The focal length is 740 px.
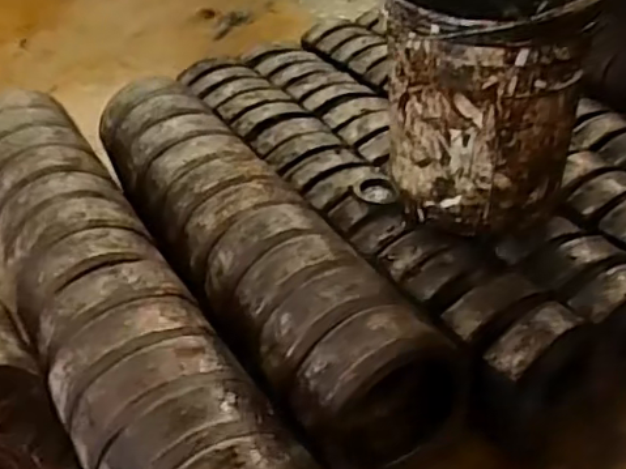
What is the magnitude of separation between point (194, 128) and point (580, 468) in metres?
0.85

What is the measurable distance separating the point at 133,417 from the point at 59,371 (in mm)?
158

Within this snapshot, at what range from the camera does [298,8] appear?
227.8cm

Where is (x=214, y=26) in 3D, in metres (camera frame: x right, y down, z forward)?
(-0.294, -0.626, 2.254)

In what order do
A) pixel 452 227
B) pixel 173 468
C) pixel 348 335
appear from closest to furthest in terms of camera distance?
pixel 173 468 < pixel 348 335 < pixel 452 227

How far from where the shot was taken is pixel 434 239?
1.14 m

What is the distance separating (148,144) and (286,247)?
421mm

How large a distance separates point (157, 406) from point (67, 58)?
1.58 m

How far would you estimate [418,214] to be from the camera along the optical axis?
115.7 cm

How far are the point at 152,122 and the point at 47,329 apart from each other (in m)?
0.48

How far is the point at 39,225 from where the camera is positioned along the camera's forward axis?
1.15 m

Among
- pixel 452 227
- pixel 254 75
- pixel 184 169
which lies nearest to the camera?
pixel 452 227

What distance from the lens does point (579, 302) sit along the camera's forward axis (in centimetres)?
102.9

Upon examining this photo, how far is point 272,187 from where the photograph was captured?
119.4cm

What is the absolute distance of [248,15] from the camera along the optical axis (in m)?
2.29

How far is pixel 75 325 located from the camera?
3.257ft

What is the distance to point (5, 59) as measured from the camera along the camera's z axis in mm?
2204

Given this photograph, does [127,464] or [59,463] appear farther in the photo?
[59,463]

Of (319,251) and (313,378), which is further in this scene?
(319,251)

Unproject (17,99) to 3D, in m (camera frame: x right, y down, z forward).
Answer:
(-0.580, -0.265, 1.490)

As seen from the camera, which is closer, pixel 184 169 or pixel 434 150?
pixel 434 150

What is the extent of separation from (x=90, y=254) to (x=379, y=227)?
437mm

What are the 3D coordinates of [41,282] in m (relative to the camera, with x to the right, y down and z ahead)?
(-0.380, 0.068, 1.056)
